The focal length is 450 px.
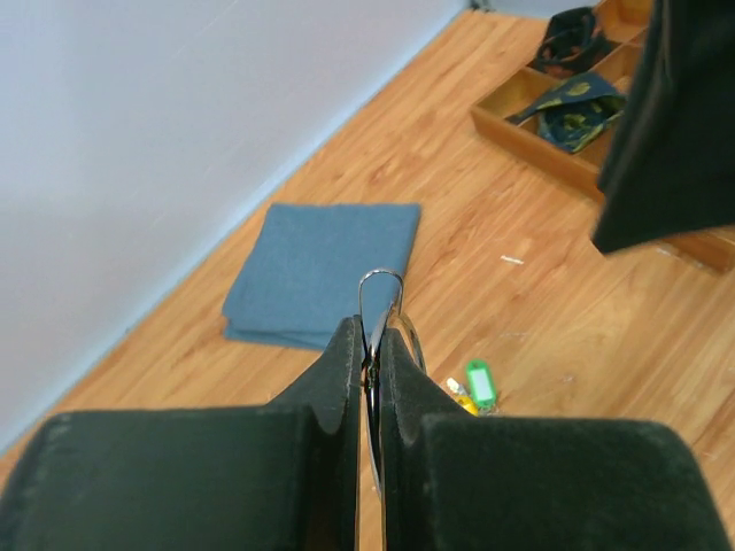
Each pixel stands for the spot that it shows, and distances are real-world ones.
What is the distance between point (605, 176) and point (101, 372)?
0.740m

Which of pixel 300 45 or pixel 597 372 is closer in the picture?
pixel 597 372

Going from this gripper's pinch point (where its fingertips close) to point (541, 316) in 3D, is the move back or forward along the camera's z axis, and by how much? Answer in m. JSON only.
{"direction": "forward", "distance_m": 0.299}

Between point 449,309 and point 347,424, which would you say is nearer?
point 347,424

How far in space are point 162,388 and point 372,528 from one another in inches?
23.23

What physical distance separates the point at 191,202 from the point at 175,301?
15.7cm

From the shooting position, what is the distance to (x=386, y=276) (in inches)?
21.54

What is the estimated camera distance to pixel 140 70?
0.576 m

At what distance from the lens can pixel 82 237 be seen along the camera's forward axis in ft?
2.063

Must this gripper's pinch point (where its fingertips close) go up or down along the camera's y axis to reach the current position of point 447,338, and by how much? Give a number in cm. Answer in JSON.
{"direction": "down", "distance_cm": 4.4}

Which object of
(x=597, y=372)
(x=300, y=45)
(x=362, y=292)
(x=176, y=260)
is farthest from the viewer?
(x=176, y=260)

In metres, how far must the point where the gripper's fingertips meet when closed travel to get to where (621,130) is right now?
0.133

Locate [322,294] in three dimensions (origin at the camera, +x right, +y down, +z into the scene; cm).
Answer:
(-6.6, 1.8, 56.2)

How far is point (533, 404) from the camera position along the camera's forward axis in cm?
40.8

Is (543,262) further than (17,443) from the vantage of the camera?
No

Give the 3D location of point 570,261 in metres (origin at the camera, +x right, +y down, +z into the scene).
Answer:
(0.204, -0.019, 0.467)

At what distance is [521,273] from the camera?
0.482 meters

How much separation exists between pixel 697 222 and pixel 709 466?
0.901 ft

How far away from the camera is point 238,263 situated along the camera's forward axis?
2.258 ft

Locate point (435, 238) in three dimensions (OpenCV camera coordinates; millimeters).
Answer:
(75, -51, 555)

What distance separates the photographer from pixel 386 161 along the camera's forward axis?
2.204ft

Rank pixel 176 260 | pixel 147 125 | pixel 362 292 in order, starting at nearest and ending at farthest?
pixel 362 292 → pixel 147 125 → pixel 176 260

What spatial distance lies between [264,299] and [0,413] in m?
0.469

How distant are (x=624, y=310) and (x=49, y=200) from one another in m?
0.696

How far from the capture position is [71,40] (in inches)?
20.53

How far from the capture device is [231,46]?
627 millimetres

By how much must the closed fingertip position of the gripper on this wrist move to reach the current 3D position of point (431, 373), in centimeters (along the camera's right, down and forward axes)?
(5.9, 7.9, 31.5)
